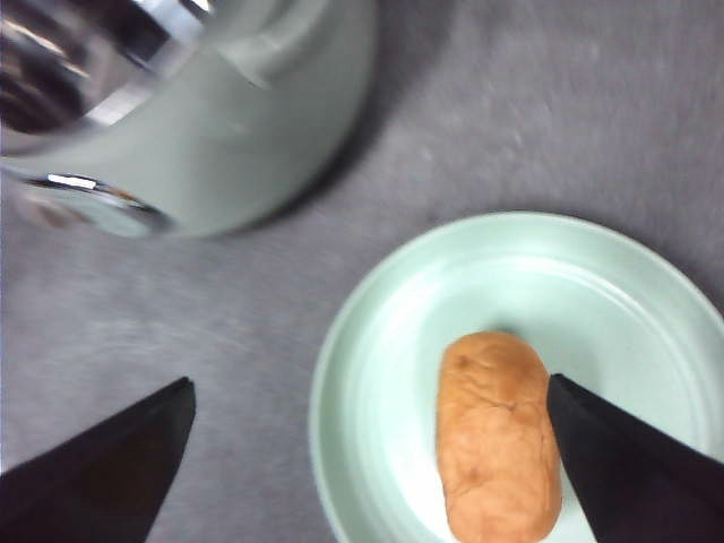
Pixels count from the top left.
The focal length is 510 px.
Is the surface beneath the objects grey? Yes, the surface beneath the objects is grey.
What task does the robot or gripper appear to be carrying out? The gripper appears to be picking up an item from a dish or placing it there.
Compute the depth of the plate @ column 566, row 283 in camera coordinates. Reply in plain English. Measured from the camera, the plate @ column 566, row 283 is 25.5 cm away.
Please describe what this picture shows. The picture shows two dark gripper fingers near an orange-brown, oblong item on a pale green plate, with a grey-green, rounded object with shiny parts at the upper left of a dark grey surface.
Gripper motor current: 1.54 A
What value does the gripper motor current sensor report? The gripper motor current sensor reports 1.54 A.
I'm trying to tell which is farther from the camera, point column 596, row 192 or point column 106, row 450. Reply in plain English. Ranking point column 596, row 192 and point column 106, row 450 by depth, the farther comes out as point column 596, row 192.
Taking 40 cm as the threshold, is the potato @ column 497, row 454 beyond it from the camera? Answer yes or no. No.
